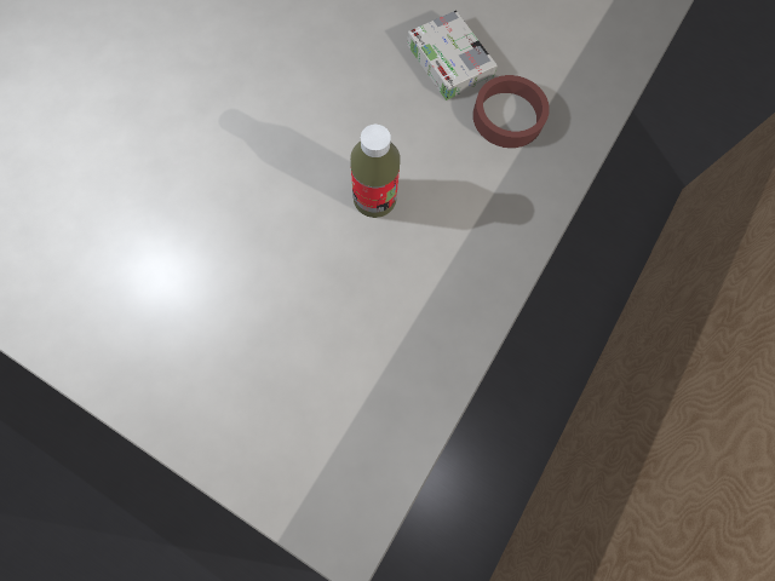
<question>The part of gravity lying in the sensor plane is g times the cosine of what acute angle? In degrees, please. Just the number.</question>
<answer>73</answer>
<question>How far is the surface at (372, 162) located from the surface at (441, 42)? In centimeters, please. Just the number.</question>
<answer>26.1</answer>
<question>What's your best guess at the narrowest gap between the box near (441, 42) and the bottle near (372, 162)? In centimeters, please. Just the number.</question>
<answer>14.4</answer>
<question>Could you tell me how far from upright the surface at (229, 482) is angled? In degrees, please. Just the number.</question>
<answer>90</answer>
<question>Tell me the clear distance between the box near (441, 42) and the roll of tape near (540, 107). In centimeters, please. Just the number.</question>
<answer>1.4</answer>
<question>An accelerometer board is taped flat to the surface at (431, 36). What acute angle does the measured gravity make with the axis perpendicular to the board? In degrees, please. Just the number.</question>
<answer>0</answer>
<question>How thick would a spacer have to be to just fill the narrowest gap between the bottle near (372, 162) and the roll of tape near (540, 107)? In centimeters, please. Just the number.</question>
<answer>13.8</answer>
